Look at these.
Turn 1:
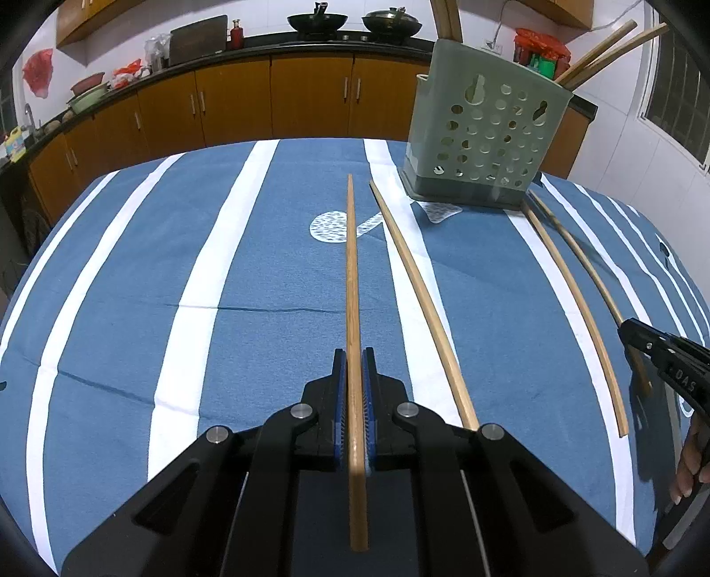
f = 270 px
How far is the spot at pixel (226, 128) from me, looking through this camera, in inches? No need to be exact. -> 44
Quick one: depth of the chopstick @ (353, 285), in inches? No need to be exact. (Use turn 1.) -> 6
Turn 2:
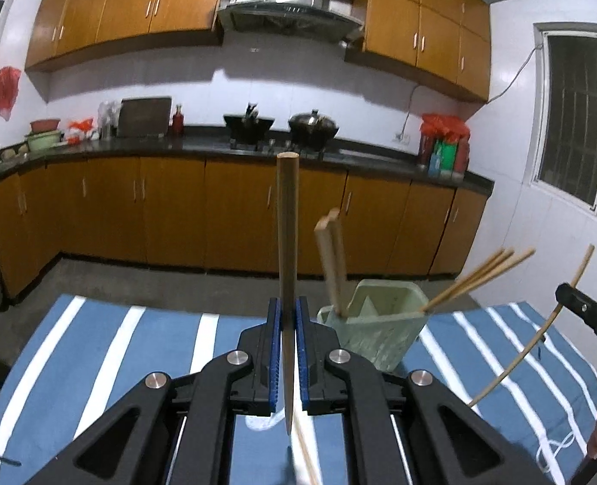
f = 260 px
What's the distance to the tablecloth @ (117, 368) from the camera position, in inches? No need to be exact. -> 11
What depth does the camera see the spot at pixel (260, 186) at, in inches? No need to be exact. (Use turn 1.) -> 9
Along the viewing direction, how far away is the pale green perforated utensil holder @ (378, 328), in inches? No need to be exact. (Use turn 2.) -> 11
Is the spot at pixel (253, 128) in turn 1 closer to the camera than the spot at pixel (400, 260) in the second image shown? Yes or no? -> yes
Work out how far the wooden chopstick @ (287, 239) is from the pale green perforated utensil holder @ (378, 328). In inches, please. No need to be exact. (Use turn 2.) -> 9
